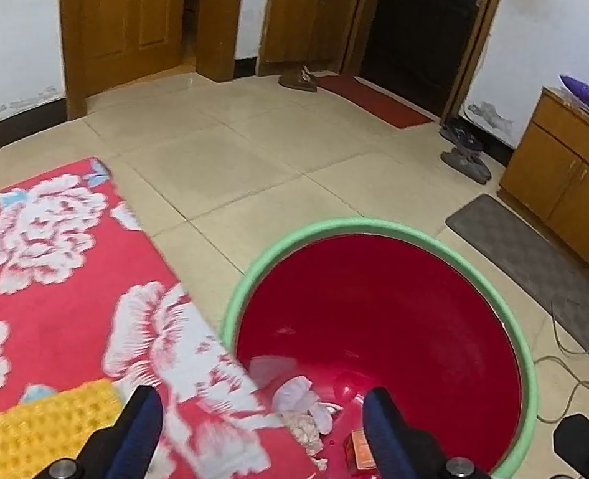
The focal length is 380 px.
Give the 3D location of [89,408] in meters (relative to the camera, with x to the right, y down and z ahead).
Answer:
(-0.096, 0.077, 0.147)

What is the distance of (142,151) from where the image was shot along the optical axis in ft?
4.57

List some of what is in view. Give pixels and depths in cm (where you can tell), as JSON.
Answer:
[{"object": "small orange box", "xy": [359, 449]}, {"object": "red floral cloth", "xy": [73, 293], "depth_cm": 21.6}, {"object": "grey mat", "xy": [521, 256], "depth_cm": 133.1}]

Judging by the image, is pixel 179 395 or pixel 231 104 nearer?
pixel 179 395

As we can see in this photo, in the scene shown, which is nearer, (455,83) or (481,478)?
(481,478)

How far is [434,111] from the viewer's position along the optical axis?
2370 mm

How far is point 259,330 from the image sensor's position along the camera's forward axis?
32.1cm

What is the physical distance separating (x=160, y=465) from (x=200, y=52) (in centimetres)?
235.3

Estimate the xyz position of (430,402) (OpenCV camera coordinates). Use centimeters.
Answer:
(15.2, 17.3, 37.3)

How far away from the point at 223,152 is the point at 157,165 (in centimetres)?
26.6

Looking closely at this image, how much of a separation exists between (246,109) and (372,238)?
5.371ft

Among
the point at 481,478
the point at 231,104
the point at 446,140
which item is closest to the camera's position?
the point at 481,478

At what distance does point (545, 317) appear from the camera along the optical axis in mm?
1105

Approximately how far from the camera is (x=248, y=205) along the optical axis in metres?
1.23

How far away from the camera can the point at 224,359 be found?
0.667ft

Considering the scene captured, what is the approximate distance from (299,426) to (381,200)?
111.6 centimetres

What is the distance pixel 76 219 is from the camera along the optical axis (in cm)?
26.7

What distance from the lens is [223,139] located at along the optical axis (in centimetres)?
154.0
